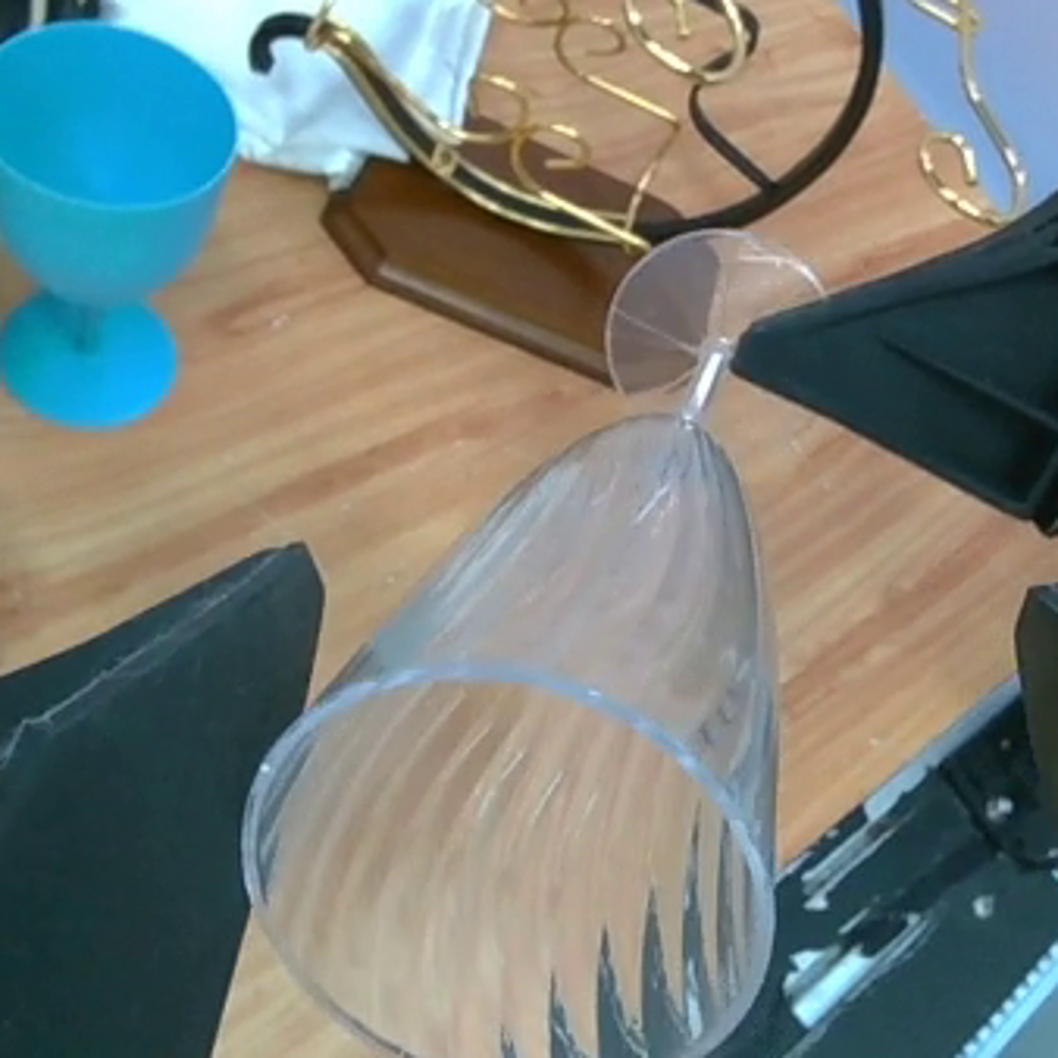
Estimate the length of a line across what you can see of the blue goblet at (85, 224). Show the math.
Actual span ≈ 7.3 cm
Edge pixels: (0, 233), (215, 211)
Span in pixels = √((215 − 0)² + (233 − 211)²) = 216 px
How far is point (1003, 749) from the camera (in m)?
0.651
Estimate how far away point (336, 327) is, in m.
0.610
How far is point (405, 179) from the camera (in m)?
0.650
